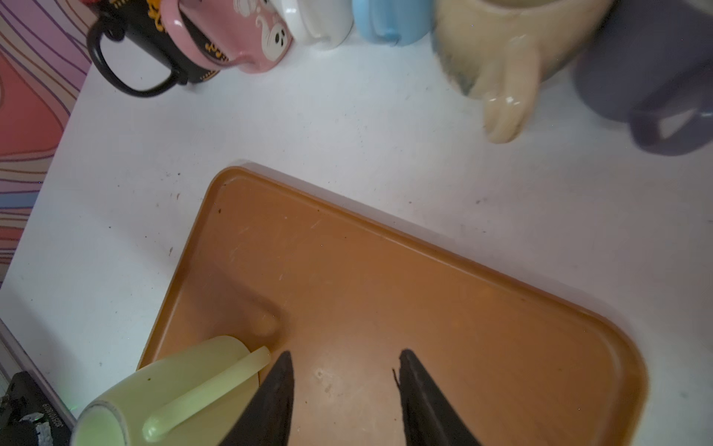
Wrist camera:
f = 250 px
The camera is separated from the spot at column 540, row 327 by 7.0 inches.
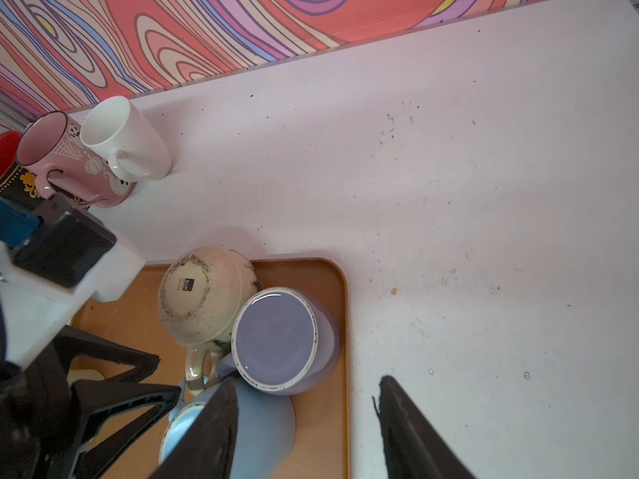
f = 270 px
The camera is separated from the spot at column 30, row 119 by 24.8 inches.
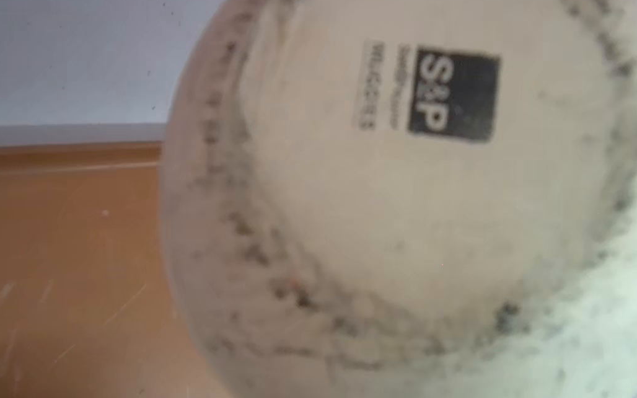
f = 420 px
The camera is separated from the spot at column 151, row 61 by 9.8 inches.
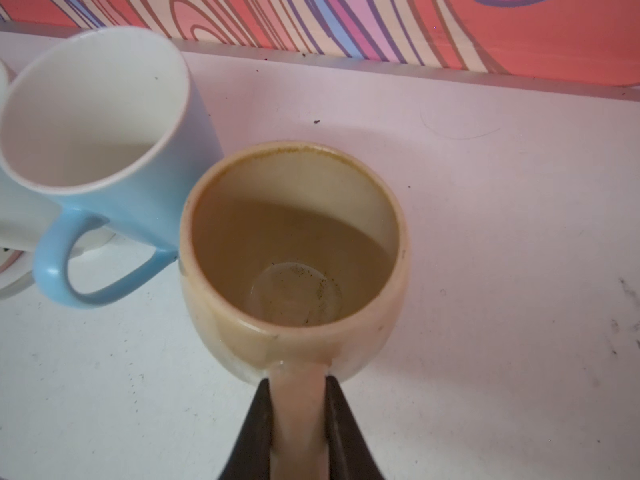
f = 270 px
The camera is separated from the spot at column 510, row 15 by 9.2 inches.
